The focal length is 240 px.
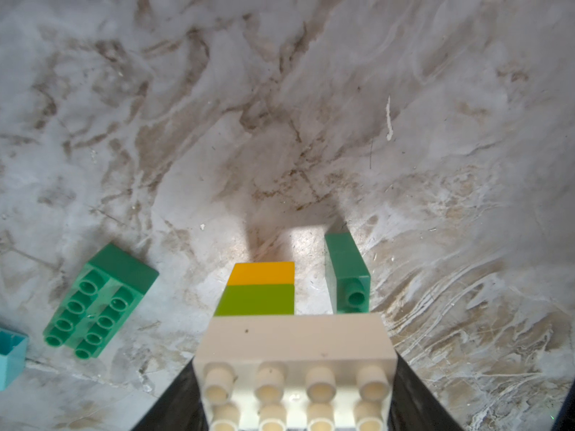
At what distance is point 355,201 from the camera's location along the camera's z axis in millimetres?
133

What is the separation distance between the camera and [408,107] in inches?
4.51

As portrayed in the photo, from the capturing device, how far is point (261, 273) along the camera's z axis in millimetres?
114

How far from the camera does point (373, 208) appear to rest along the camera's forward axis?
134 millimetres

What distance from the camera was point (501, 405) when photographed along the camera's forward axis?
211 millimetres

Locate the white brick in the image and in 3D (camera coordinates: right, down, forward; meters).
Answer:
[292,336], at (0.002, 0.038, 0.079)

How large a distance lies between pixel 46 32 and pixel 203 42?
62 mm

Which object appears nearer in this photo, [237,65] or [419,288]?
[237,65]

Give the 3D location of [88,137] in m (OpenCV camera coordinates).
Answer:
(-0.094, -0.034, 0.120)

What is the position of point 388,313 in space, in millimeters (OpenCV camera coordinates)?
(71, 65, 165)

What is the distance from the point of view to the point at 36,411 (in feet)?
0.67

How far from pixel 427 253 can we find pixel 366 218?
4.7cm

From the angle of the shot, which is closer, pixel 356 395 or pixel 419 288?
pixel 356 395

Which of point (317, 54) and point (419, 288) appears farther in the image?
point (419, 288)

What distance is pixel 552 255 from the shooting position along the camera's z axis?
0.483ft

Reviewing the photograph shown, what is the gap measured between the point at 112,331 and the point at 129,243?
0.163 ft

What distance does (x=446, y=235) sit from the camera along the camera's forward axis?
0.14 m

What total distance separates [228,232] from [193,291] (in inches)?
1.88
